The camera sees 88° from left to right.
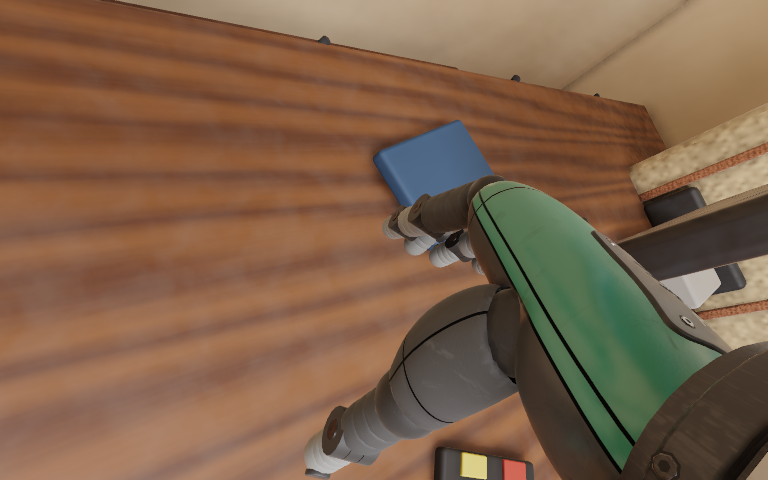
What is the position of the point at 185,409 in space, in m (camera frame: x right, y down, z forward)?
(-0.168, 0.143, 0.334)

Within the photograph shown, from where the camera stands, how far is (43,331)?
30.0 cm

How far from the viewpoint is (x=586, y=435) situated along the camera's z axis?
0.226 ft

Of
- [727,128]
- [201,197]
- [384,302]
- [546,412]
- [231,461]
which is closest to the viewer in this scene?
[546,412]

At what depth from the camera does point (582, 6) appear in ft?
3.925

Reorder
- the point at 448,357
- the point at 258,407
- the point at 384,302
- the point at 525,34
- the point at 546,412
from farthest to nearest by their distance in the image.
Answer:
the point at 525,34
the point at 384,302
the point at 258,407
the point at 448,357
the point at 546,412

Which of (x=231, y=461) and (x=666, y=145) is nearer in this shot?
(x=231, y=461)

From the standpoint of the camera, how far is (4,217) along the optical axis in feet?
1.017

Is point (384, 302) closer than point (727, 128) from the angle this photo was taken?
Yes

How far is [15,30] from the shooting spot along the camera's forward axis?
0.360 m

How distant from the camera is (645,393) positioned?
0.216ft

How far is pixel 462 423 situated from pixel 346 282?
23.0 centimetres

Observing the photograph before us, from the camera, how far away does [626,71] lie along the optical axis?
1.555 meters

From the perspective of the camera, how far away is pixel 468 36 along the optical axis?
1.144 meters

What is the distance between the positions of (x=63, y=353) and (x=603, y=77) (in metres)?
1.899

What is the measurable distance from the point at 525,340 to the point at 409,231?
113 mm

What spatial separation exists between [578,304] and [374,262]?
1.396 feet

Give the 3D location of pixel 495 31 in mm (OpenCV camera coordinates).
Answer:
(328, -614, 1166)

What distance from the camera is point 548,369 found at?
0.078 metres

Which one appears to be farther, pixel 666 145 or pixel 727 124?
pixel 666 145

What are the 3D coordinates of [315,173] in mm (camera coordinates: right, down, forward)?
(-86, -84, 499)

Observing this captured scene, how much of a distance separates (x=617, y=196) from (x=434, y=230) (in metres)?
1.050

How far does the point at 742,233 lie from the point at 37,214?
0.592m
